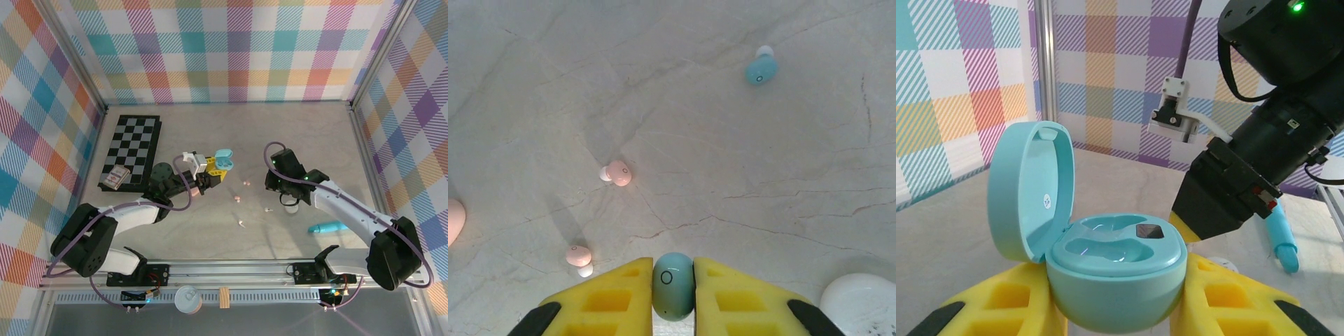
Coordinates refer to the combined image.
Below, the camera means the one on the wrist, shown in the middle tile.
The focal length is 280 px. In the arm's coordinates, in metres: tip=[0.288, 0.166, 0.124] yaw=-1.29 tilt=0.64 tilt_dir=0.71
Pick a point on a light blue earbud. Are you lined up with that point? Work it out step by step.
Light blue earbud: pixel (672, 290)
Spot straight below the gripper: (672, 273)
Offset right in the image ≈ 0.002 m
Offset up in the image ≈ -0.003 m
Image right, in the arm's axes = (cos(yaw), sin(yaw)) = (cos(-1.29), sin(-1.29)) = (0.277, -0.961)
Image up, in the arm's axes = (-sin(yaw), cos(yaw)) = (0.961, 0.277)
Move = offset right × image right + offset up × image up = 0.002 × (0.277, -0.961) + (-0.003) × (0.961, 0.277) = (-0.002, -0.003) m
New position = tip + move = (0.288, 0.166) + (-0.002, -0.003) = (0.286, 0.163) m
Length of the move = √((-0.002)² + (-0.003)²) = 0.004 m
Lined up (within 0.02 m)? 0.004 < 0.02, so yes
